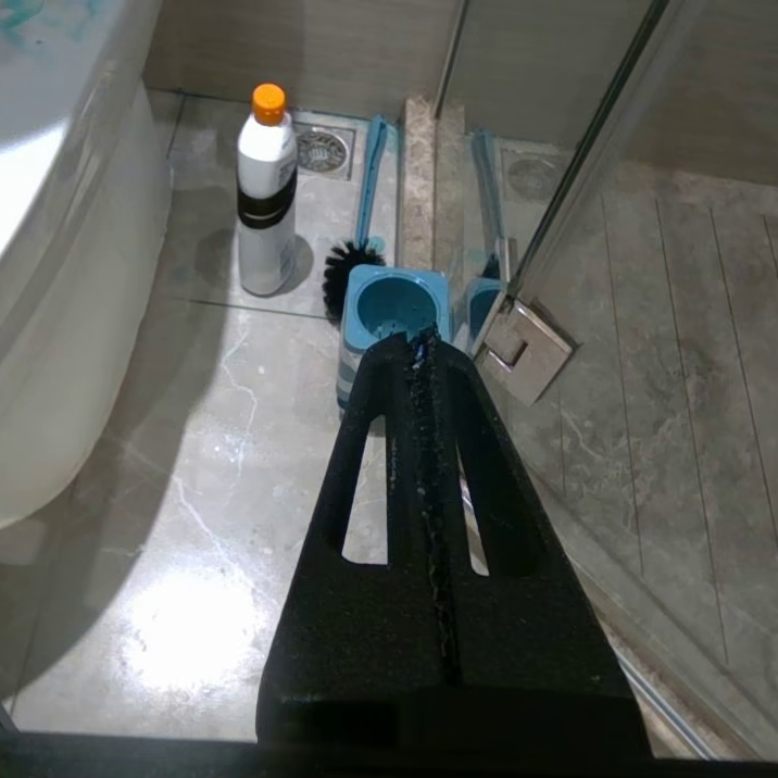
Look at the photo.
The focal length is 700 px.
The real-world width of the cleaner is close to 63mm.
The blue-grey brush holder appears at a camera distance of 731mm.
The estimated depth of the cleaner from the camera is 724mm.
